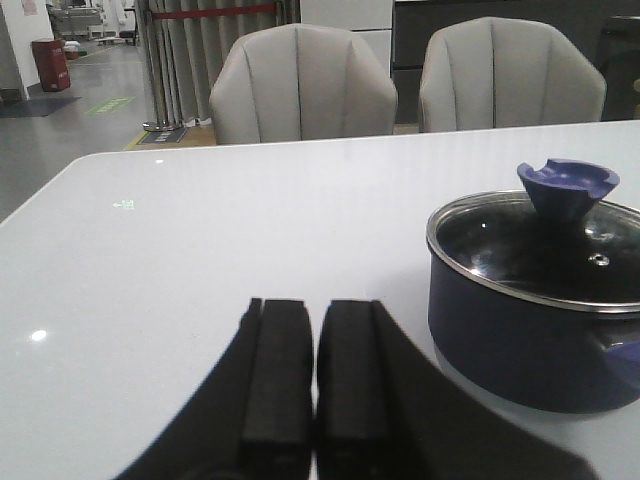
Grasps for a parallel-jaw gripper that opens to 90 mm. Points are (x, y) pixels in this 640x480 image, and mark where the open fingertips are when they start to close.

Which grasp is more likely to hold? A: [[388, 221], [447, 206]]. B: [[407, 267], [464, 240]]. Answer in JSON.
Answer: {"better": "B", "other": "slips"}

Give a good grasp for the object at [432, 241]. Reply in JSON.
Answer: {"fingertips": [[412, 248], [454, 241]]}

